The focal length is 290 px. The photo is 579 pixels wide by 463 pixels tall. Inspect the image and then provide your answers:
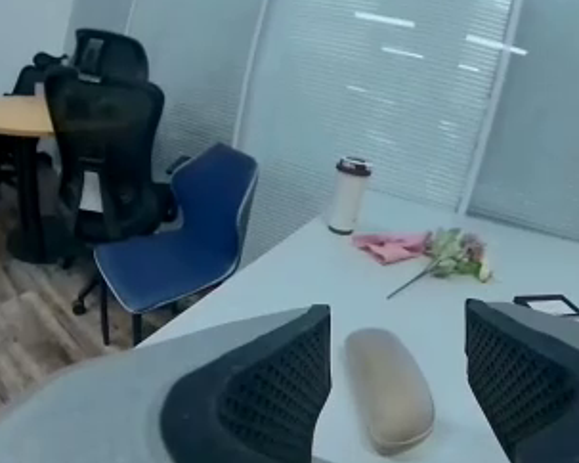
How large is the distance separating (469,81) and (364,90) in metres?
0.419

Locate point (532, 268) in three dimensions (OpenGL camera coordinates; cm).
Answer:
(63.8, -13.9, -61.5)

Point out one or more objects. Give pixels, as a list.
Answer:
- glasses case (386, 389)

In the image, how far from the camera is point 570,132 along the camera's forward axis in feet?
2.264

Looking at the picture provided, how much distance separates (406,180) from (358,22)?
68.6 cm

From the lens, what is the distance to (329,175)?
120.4 cm

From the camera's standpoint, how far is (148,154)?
3.706 feet

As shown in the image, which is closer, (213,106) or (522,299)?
(522,299)

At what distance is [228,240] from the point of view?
1.063 metres

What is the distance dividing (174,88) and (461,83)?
4.761ft

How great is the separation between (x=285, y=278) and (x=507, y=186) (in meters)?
0.923

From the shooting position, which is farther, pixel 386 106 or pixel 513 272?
pixel 386 106

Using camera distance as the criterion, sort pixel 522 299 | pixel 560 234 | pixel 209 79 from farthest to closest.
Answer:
pixel 209 79 > pixel 560 234 > pixel 522 299

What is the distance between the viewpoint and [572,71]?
605 millimetres

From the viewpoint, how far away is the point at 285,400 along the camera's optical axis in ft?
0.267

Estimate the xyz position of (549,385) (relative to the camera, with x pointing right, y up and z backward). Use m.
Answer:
(0.053, -0.039, -0.046)

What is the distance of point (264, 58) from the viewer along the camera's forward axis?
1180 mm

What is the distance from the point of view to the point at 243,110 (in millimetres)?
1300
